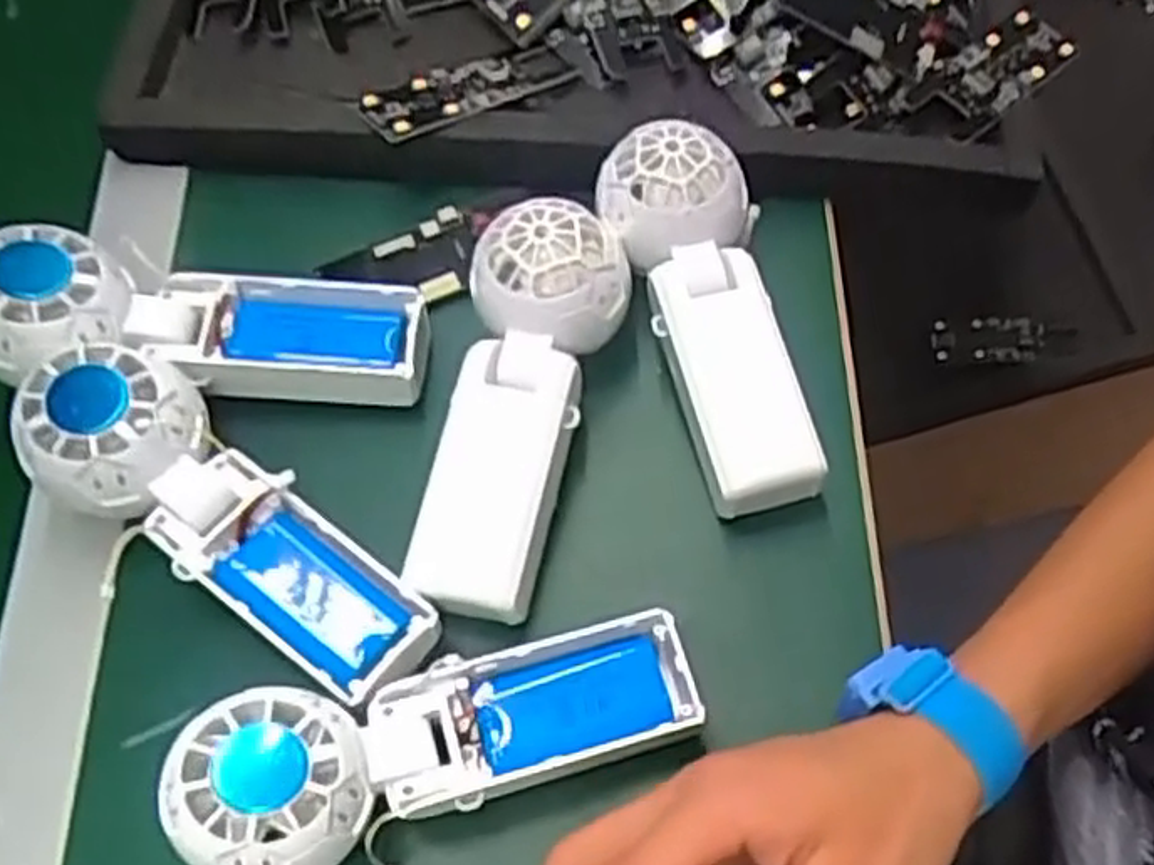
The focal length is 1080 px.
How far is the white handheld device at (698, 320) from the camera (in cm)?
44.6
